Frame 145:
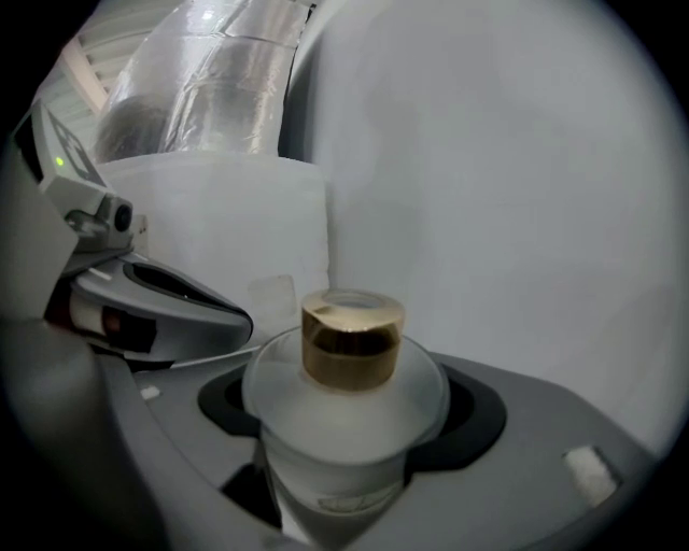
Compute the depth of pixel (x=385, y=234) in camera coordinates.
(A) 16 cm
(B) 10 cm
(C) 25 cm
A
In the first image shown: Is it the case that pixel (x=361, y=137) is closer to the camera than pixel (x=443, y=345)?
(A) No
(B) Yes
A
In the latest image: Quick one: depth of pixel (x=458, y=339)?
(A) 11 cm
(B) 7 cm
A
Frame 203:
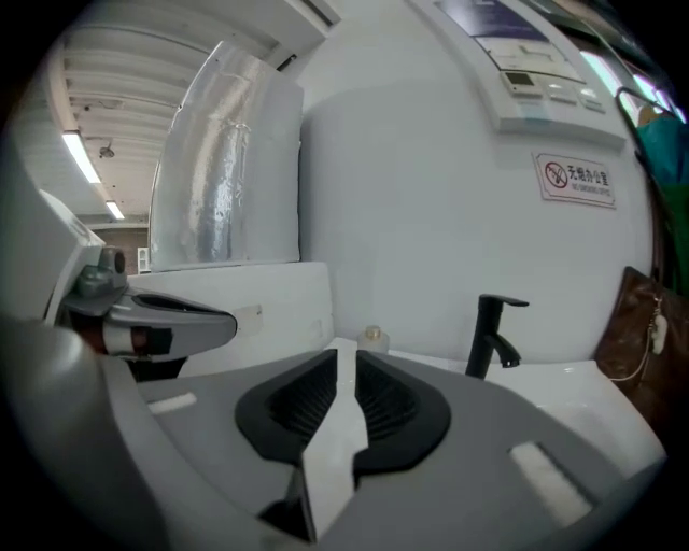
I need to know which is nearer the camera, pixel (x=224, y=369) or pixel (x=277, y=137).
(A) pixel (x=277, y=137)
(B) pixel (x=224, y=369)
B
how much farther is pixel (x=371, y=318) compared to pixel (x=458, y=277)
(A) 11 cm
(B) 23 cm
A
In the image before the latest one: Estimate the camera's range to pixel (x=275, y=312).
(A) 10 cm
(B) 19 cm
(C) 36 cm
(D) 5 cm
B
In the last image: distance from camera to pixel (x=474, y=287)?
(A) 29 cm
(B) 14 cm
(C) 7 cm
A
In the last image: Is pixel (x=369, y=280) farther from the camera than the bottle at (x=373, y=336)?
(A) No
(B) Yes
B
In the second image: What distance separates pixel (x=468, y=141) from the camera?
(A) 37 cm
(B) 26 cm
B
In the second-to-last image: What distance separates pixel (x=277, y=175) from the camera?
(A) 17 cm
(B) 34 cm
A
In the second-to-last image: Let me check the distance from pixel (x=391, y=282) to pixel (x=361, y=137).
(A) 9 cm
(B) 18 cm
B
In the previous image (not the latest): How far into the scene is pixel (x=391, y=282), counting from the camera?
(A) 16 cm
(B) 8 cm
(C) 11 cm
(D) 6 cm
A
